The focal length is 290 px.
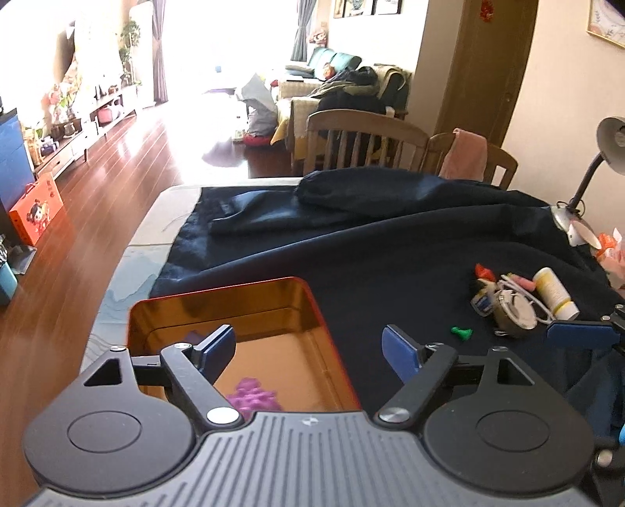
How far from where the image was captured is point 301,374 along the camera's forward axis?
0.897 ft

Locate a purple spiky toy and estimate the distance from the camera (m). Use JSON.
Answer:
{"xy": [252, 398], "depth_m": 0.202}

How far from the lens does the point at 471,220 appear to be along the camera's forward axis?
429 mm

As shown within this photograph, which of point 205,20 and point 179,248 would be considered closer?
point 179,248

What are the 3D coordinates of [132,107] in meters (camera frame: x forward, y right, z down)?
(2.920, -2.284, -1.992)

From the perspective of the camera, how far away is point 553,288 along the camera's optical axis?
34.7 centimetres

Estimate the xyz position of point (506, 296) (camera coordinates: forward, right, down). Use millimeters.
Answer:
(327, 267, 50)

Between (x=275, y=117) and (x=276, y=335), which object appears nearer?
(x=276, y=335)

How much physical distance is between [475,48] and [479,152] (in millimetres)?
1415

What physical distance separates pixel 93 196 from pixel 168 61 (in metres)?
2.831

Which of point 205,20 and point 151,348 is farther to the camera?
point 205,20

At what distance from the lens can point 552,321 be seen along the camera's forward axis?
1.074 ft

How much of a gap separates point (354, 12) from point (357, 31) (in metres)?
0.304

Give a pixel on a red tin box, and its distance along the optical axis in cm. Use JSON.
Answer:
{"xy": [309, 302], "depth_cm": 26.8}

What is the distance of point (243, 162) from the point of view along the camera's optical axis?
7.191ft

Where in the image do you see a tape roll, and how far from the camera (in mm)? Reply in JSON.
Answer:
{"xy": [514, 314], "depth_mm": 307}

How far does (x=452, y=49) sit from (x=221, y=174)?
194.1 cm

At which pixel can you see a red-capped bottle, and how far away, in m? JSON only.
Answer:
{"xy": [484, 273], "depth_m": 0.375}

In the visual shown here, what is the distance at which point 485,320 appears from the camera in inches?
13.24

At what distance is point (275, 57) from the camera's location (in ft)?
11.766

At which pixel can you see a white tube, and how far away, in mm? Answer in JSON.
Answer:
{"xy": [555, 289], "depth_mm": 344}

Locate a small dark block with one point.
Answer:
(193,336)

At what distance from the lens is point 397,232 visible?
384 mm
